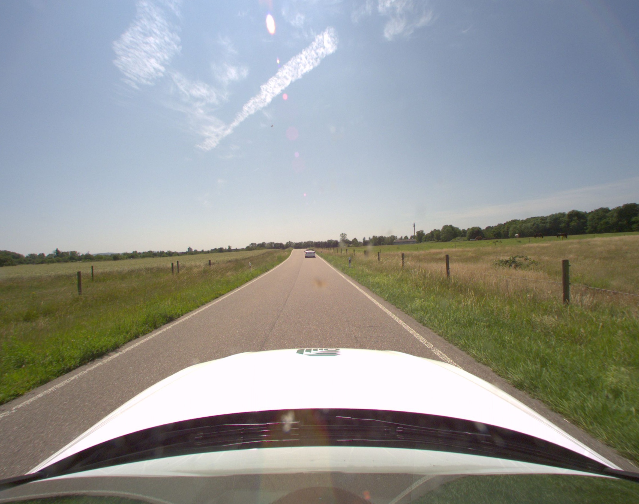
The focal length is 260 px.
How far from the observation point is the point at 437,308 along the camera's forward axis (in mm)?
5755

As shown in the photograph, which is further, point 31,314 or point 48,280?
point 48,280

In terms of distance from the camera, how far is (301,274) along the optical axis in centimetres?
1721

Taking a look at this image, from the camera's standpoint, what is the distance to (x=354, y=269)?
17432 mm

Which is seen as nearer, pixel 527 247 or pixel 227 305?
pixel 227 305

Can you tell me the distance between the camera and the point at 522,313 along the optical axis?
5662mm

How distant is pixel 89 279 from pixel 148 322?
2392cm

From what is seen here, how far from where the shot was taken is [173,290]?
11.0 metres

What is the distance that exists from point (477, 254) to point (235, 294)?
26.5 metres

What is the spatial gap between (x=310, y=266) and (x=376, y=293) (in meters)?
15.8

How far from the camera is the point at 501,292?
7843 millimetres

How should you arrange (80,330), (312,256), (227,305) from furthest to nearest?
(312,256), (227,305), (80,330)

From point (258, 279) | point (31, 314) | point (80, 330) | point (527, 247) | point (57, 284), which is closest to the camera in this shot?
point (80, 330)

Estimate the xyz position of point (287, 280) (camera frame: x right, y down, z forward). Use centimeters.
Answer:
(-175, 150, 1423)

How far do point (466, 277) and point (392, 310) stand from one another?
21.1ft

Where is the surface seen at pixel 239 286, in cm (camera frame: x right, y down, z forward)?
(-404, 170, 1318)

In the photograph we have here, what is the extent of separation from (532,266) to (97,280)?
32.6 meters

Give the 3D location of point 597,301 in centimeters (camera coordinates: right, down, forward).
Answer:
(652, 114, 636)

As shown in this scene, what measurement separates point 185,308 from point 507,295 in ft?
29.3

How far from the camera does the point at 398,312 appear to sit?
6.44m

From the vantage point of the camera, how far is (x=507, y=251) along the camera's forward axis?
1142 inches

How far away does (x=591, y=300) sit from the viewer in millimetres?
6349

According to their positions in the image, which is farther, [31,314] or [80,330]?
[31,314]
